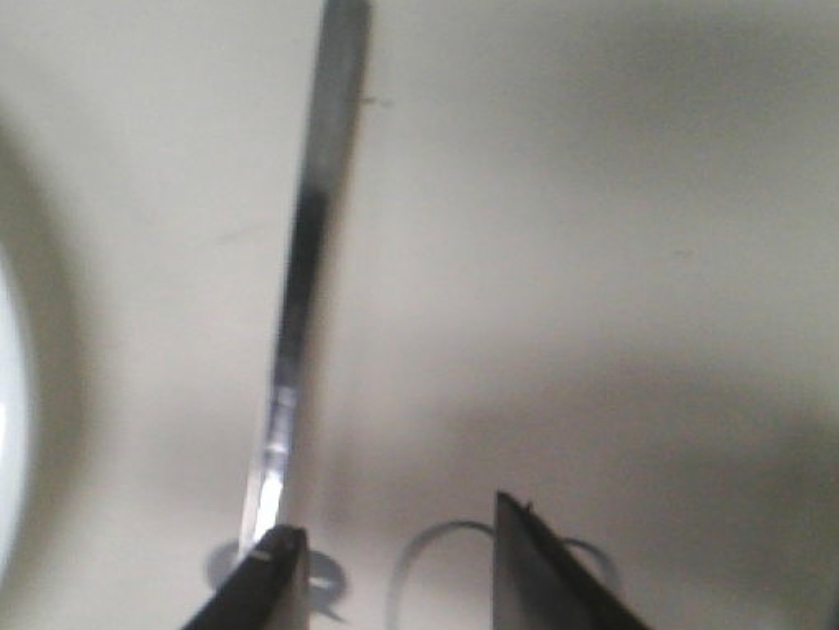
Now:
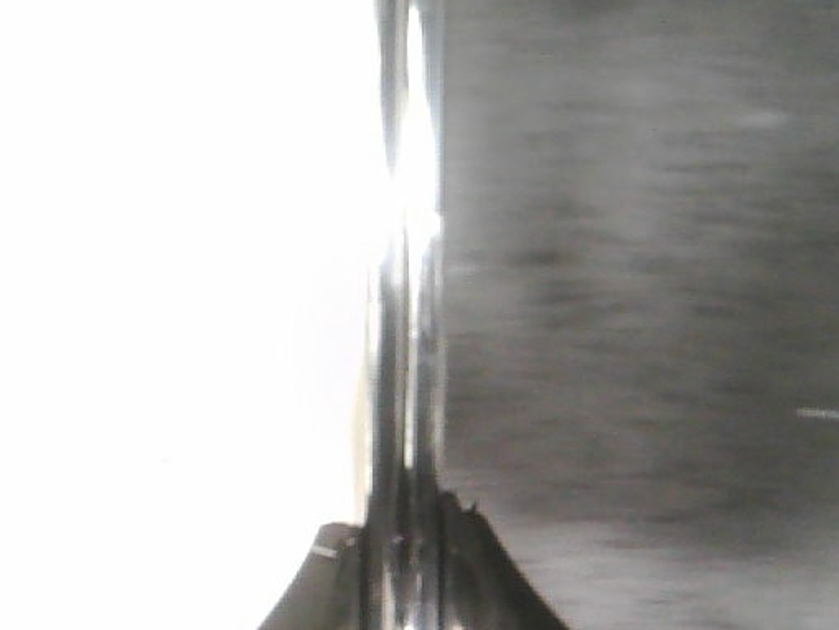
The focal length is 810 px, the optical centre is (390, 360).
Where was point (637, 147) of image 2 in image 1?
out of view
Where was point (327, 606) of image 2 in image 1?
on the gripper
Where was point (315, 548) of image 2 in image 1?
on the gripper
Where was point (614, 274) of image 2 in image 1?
out of view
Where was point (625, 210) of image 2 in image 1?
out of view
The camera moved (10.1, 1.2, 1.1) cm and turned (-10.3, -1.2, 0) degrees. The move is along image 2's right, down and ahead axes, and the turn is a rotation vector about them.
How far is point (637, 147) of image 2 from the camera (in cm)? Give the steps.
Same point in image 1: out of view, so can't triangulate
Depth ≈ 14.7 cm
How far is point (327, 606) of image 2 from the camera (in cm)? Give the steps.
Same point in image 1: it moves with the camera, so can't triangulate
Depth ≈ 8.8 cm
